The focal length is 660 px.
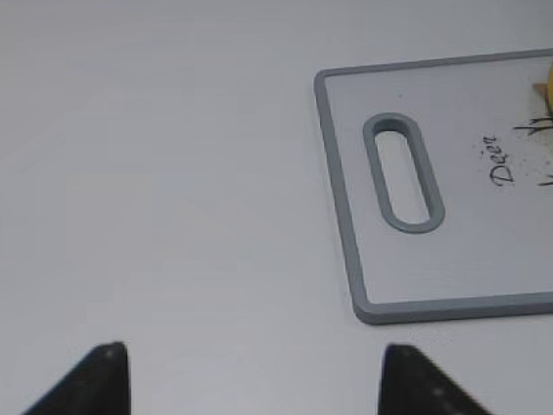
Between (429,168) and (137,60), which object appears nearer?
(429,168)

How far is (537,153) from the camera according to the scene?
1.493 feet

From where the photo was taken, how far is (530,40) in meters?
0.545

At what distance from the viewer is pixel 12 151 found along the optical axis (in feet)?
1.585

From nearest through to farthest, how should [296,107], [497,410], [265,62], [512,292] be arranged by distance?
[497,410] < [512,292] < [296,107] < [265,62]

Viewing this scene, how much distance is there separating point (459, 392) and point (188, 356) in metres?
0.287

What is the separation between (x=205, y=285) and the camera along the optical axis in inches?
15.77

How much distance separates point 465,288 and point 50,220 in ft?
0.886

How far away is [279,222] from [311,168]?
0.178ft

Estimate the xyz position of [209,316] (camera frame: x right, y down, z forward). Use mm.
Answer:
(-40, 65, 386)

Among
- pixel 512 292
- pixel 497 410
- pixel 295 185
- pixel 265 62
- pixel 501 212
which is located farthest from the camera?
pixel 265 62

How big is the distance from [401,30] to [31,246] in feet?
1.136

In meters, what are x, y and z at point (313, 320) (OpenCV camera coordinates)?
(0.022, 0.066, 0.383)

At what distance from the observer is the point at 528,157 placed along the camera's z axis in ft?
1.488

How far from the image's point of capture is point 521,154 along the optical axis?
45.5 centimetres

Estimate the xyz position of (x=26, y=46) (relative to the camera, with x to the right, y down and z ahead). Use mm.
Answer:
(-219, -141, 570)

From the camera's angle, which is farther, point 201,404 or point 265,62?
point 265,62

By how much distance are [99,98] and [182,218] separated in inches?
5.88

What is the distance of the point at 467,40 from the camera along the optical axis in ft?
1.798

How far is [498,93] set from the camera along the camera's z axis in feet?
1.628

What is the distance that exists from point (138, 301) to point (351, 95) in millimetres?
226

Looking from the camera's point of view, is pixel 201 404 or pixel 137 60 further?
pixel 137 60

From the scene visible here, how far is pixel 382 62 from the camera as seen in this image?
1.758ft
